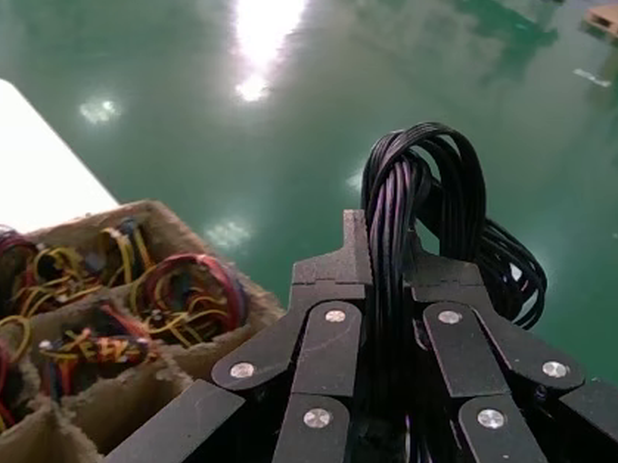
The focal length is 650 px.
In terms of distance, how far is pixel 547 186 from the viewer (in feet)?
9.857

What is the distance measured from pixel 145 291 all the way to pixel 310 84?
284.1cm

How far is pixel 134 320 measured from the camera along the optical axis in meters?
0.558

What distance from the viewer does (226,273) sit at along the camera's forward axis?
58.8 cm

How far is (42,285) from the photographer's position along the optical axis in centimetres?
55.3

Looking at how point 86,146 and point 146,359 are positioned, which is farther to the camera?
point 86,146

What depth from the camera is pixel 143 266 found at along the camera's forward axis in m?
0.608

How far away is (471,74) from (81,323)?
377.4 centimetres

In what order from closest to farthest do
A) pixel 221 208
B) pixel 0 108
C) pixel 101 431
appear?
pixel 101 431 < pixel 0 108 < pixel 221 208

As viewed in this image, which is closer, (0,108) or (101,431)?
(101,431)

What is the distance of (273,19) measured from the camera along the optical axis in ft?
12.702

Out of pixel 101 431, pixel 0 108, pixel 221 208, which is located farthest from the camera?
pixel 221 208

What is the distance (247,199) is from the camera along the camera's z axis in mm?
2424

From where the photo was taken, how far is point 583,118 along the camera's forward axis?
3791 mm

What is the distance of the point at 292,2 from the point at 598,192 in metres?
2.289

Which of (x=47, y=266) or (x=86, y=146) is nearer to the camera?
(x=47, y=266)

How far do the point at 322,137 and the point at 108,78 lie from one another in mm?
967

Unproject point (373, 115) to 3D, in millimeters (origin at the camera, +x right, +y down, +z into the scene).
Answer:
(329, -581, 3222)

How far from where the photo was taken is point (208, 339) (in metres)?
0.575

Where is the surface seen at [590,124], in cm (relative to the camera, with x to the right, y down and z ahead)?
(168.7, -63.9, 376.1)

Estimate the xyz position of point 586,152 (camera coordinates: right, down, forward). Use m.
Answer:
(1.505, -0.427, 3.413)

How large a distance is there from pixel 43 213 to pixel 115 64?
2148 mm

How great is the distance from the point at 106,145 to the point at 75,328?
2029mm
